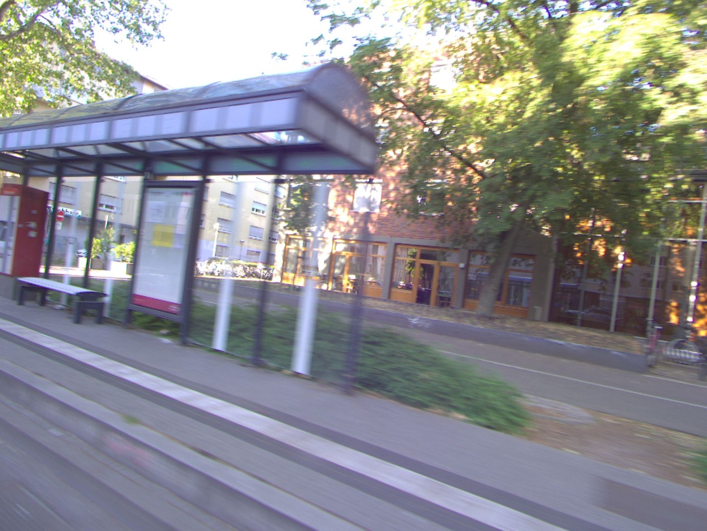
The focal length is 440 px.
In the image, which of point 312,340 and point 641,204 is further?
point 641,204

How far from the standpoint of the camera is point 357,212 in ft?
81.2

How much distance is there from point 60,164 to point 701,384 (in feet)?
44.3

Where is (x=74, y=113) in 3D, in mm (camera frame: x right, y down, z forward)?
(-3386, -1777, 5272)

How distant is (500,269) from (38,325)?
42.6 feet

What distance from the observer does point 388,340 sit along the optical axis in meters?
5.78

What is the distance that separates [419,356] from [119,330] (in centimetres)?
437

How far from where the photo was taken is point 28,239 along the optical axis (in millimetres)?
7667

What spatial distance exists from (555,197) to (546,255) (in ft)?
19.2

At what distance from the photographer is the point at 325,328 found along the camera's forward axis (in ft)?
19.8

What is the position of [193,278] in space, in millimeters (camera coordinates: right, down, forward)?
(-2130, 162, 5776)

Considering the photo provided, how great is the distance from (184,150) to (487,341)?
8.78 metres

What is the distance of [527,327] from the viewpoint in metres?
13.6

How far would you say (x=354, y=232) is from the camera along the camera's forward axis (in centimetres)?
2474

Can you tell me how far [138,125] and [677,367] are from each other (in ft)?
42.9

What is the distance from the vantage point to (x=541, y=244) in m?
19.9

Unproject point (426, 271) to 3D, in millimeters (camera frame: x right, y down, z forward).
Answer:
(5161, 424, 30829)

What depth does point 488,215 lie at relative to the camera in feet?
42.2

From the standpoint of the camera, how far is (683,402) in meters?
7.40

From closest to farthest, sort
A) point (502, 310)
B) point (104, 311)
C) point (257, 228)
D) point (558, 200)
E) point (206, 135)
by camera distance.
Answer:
point (206, 135)
point (104, 311)
point (558, 200)
point (502, 310)
point (257, 228)

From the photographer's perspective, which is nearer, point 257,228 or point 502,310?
point 502,310

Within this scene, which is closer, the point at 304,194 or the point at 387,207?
the point at 304,194

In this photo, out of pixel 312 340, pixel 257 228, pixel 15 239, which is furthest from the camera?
pixel 257 228
